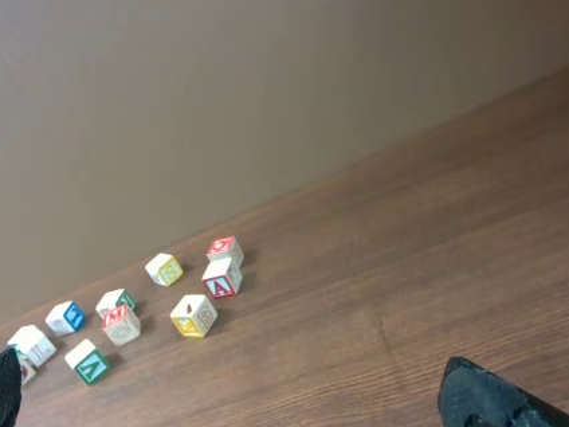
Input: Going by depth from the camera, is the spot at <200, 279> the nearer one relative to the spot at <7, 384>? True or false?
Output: False
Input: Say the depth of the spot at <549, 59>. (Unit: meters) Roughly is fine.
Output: 0.61
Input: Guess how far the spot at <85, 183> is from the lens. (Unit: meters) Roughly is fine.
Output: 0.58
